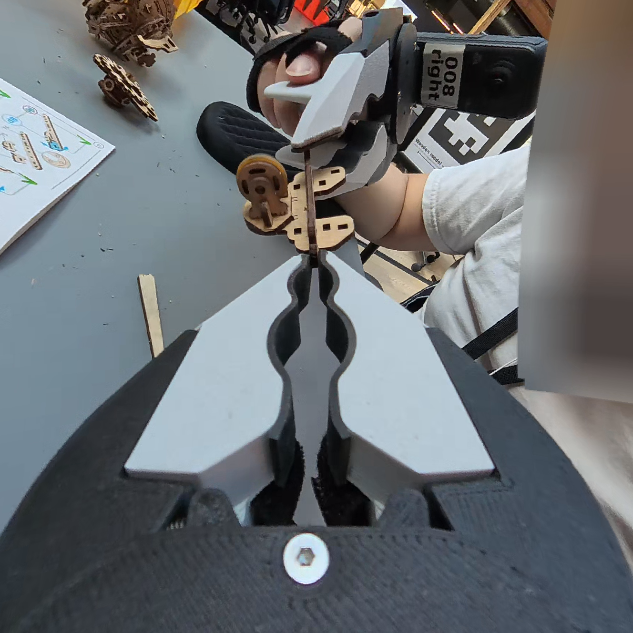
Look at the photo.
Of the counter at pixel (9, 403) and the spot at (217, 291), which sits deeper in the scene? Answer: The spot at (217, 291).
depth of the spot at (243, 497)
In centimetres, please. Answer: ~7.5 cm.
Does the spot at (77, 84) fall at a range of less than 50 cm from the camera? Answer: Yes.
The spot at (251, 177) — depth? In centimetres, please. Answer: ~15.3 cm.
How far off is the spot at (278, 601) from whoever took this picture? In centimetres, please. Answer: ~4.9 cm.
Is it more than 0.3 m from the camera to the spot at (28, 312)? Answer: No.
